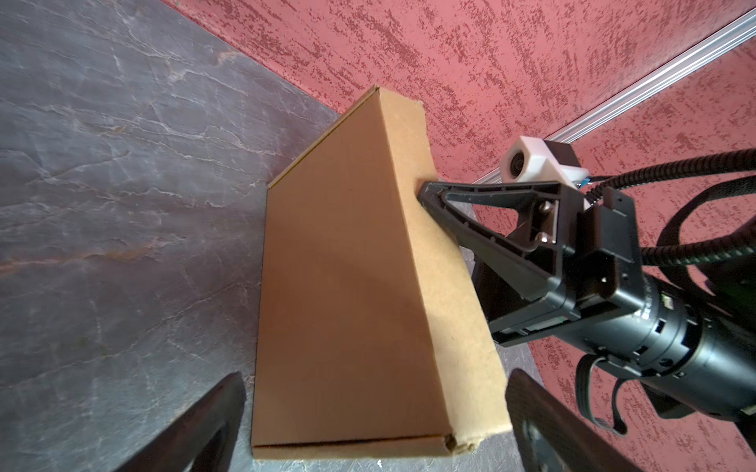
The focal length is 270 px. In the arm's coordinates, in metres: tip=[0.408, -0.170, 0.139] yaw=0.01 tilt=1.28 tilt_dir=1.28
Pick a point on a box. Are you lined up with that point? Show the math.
Box: at (379, 376)
Going straight down, the gripper lands at: (224, 424)
Error right in the picture ≈ 0.025 m
Error up in the picture ≈ 0.012 m
Picture right, in the arm's axes = (cos(yaw), sin(yaw)) = (cos(0.01), sin(0.01)) = (1.000, 0.010)
Picture up, in the arm's axes = (-sin(yaw), cos(yaw)) = (-0.010, 1.000)
Move = error right × picture right + error up × picture up = 0.025 × (1.000, 0.010) + 0.012 × (-0.010, 1.000) = (0.025, 0.012) m
Target = tip + move = (0.408, -0.170) + (0.025, 0.012) = (0.433, -0.158) m
Distance to move = √(0.025² + 0.012²) = 0.028 m
Lined up (within 0.02 m)? 0.028 ≥ 0.02, so no
